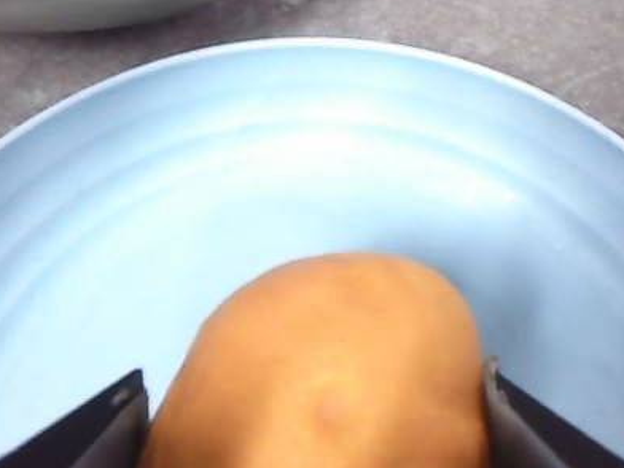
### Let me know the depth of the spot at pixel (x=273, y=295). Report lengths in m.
0.117 meters

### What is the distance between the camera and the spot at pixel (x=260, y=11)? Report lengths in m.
0.196 meters

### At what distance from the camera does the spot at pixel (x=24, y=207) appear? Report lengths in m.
0.164 meters

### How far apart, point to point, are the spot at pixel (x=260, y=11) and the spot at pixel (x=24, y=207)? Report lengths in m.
0.081 meters

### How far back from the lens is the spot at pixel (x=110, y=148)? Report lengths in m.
0.166 meters

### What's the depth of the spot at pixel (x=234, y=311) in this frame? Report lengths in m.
0.118 meters

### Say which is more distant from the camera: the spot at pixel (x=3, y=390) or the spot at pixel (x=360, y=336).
The spot at pixel (x=3, y=390)

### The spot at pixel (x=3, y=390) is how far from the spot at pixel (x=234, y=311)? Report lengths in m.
0.075 meters

